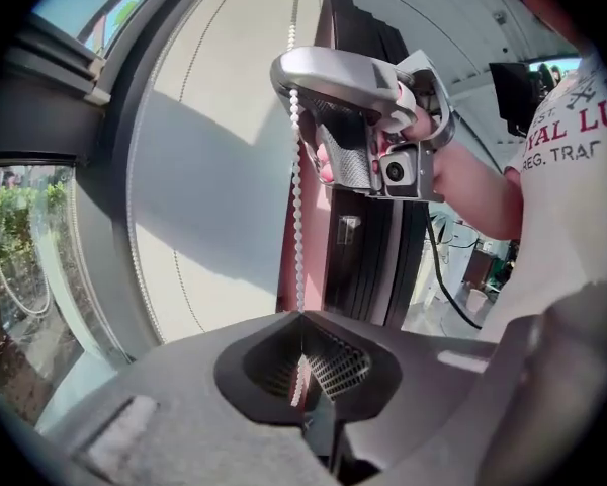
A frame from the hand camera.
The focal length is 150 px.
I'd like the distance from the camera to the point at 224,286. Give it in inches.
8.7
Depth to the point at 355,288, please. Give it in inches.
18.7
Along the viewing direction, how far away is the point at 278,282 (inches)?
9.8
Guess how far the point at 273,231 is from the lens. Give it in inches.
8.5
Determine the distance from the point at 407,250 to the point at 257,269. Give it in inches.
19.9
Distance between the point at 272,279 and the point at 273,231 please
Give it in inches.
3.2
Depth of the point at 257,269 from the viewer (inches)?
9.0
